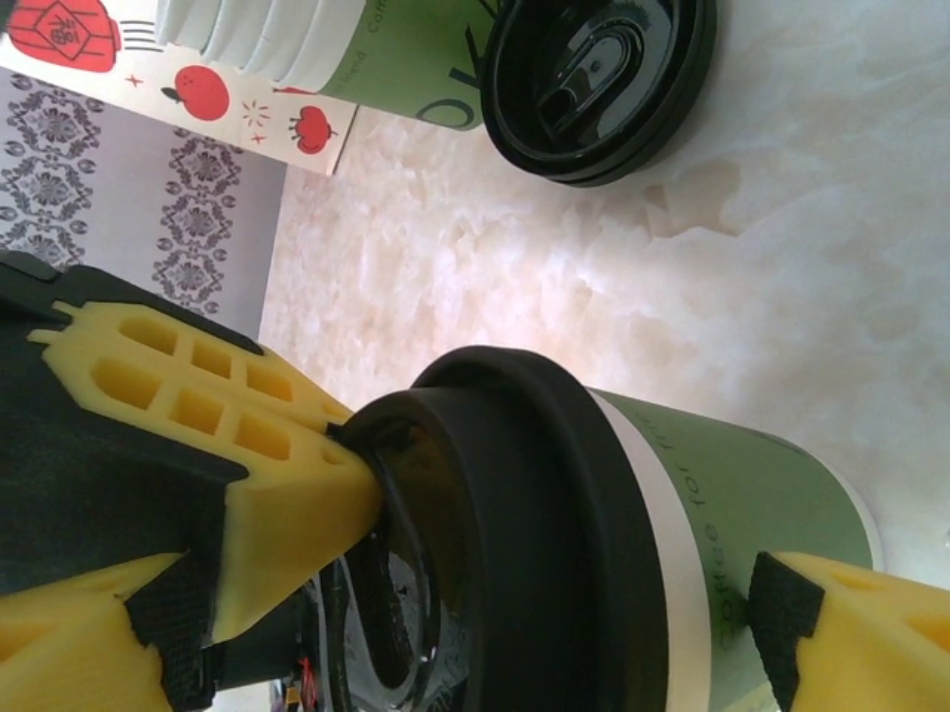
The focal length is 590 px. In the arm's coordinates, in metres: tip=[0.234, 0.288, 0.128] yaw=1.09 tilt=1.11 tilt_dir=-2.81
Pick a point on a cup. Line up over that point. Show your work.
Cup: pixel (713, 505)
Spot straight below the gripper: (479, 582)
Gap right in the picture ≈ 0.020 m
Gap up in the picture ≈ 0.012 m
Picture right, in the arm's axes = (cos(yaw), sin(yaw)) = (cos(1.09), sin(1.09)) = (0.462, 0.887)
Picture up, in the arm's axes = (-sin(yaw), cos(yaw)) = (-0.887, 0.462)
Move = gap right · picture right + gap up · picture up = 0.020 · (0.462, 0.887) + 0.012 · (-0.887, 0.462) = (-0.001, 0.023) m
Target = tip + move = (0.234, 0.288) + (-0.001, 0.023) = (0.233, 0.311) m
Length of the move = √((-0.001)² + 0.023²) = 0.023 m
Lined up before moving (within 0.02 m)? 0.023 ≥ 0.02, so no
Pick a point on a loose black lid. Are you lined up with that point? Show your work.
Loose black lid: pixel (594, 82)
Spot straight below the gripper: (479, 582)
Gap right in the picture ≈ -0.052 m (measured parallel to the ground, though from here the point appears right of the landing spot)
Gap up in the picture ≈ 0.166 m
Picture right, in the arm's axes = (cos(yaw), sin(yaw)) = (cos(1.09), sin(1.09)) = (0.462, 0.887)
Picture up, in the arm's axes = (-sin(yaw), cos(yaw)) = (-0.887, 0.462)
Move = gap right · picture right + gap up · picture up = -0.052 · (0.462, 0.887) + 0.166 · (-0.887, 0.462) = (-0.171, 0.031) m
Target = tip + move = (0.234, 0.288) + (-0.171, 0.031) = (0.063, 0.319) m
Length of the move = √((-0.171)² + 0.031²) = 0.174 m
Lined up (within 0.02 m)? 0.174 ≥ 0.02, so no
